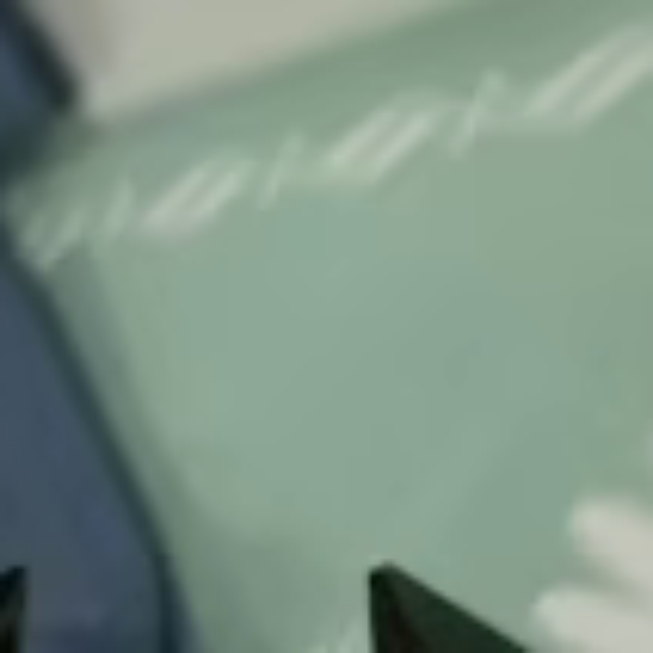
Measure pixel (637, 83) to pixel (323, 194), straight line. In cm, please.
5.5 centimetres

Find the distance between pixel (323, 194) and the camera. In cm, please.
24.2 centimetres

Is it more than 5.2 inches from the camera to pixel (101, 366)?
yes

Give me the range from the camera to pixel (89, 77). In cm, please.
25.0 centimetres

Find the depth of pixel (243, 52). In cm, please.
23.8 centimetres

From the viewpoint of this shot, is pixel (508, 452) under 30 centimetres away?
yes

